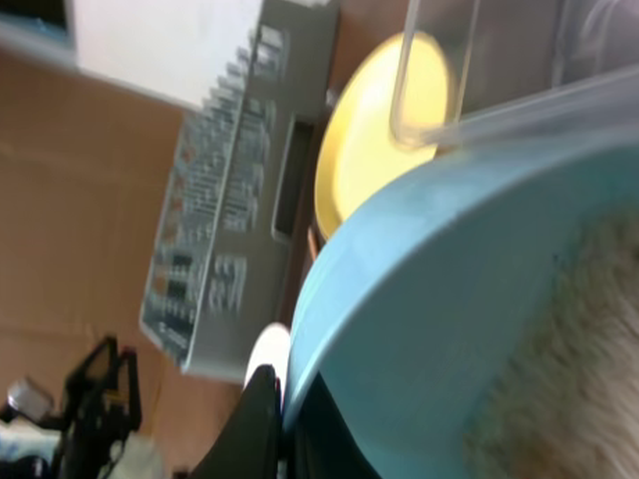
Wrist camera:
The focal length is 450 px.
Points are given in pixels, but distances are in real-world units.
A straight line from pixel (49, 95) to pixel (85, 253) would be 0.363 m long.
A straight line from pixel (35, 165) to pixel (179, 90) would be 0.360 m long.
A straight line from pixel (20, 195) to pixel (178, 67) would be 0.446 m long.
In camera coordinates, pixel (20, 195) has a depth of 0.925 m.
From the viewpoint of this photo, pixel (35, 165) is 0.938 m away.
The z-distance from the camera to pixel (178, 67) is 0.891 m.
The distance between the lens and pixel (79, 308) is 0.978 m.
